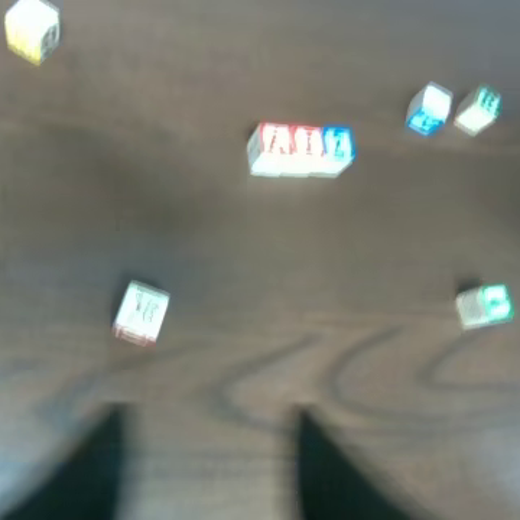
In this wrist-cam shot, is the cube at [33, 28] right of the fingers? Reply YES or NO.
NO.

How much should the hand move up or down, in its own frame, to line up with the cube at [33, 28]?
Up: 0.075 meters.

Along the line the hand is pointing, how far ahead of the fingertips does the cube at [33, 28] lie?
0.337 meters.

